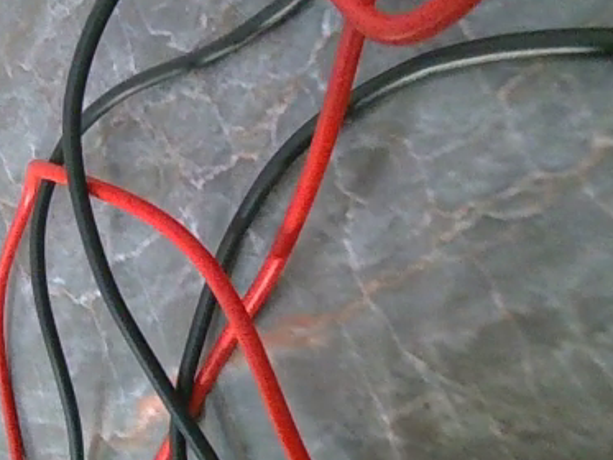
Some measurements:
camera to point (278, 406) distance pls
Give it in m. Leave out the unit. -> 0.103
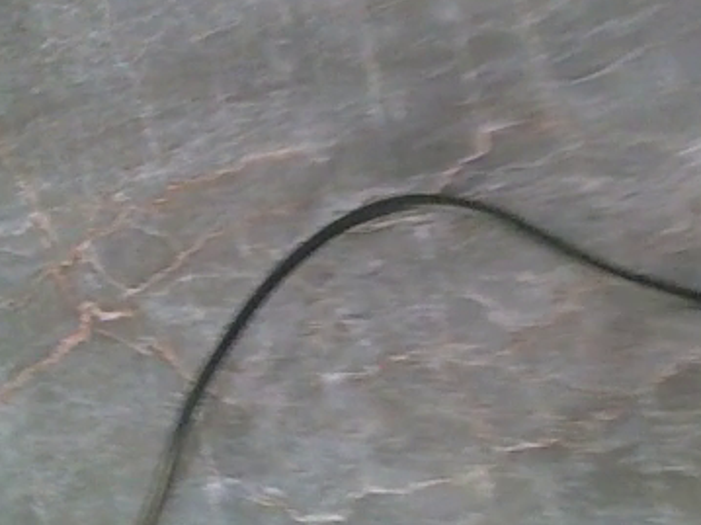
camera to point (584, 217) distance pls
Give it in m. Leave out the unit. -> 0.148
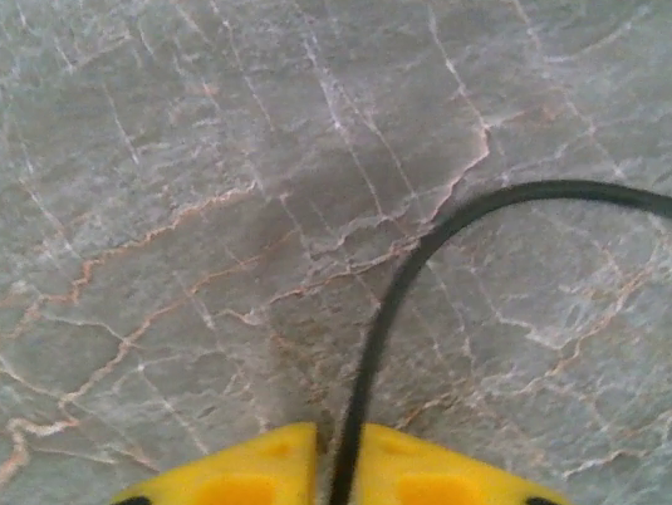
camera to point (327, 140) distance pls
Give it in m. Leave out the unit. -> 0.087
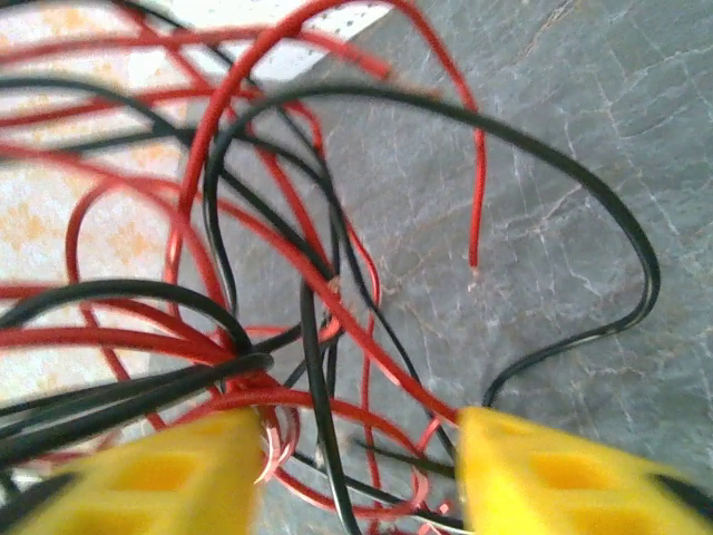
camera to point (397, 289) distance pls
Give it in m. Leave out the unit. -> 0.212
